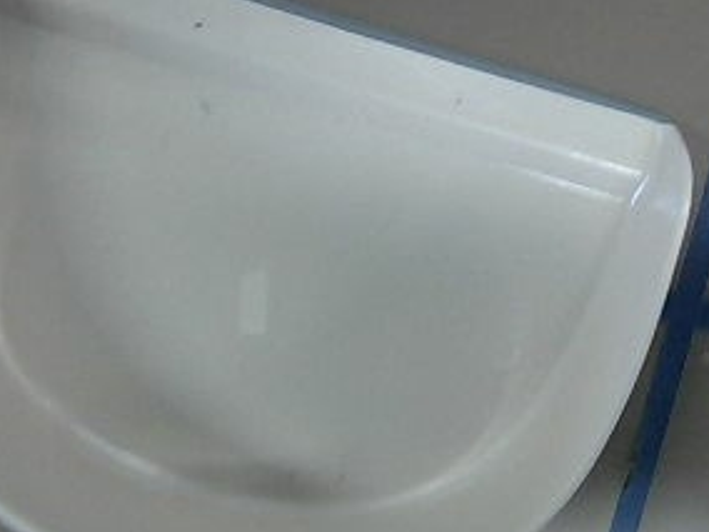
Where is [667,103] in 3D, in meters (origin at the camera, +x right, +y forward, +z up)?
(0.109, 0.402, 0.057)

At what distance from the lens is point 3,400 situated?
397 millimetres

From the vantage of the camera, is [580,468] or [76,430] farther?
[76,430]

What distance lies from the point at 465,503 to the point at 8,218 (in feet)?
0.59

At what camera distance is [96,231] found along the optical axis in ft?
1.31

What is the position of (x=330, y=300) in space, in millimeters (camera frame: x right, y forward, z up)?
(-8, 403, -12)

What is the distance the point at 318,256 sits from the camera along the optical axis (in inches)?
15.80

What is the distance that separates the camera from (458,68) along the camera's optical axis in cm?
39.6

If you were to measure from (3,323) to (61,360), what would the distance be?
22 mm

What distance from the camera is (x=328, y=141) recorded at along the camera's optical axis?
39.7 cm

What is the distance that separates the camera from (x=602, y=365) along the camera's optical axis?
1.277ft

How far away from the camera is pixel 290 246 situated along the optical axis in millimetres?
401

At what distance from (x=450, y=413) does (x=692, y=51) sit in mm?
151

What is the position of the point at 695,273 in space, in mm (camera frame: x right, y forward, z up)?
(122, 409, -2)

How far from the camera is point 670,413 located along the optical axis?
0.41m

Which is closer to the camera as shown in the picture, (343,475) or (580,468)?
(580,468)

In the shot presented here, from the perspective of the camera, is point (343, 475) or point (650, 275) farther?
point (343, 475)

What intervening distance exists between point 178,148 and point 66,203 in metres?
0.04

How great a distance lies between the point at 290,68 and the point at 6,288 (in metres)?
0.12

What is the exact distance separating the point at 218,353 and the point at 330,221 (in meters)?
0.06

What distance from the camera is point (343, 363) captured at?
1.330 feet
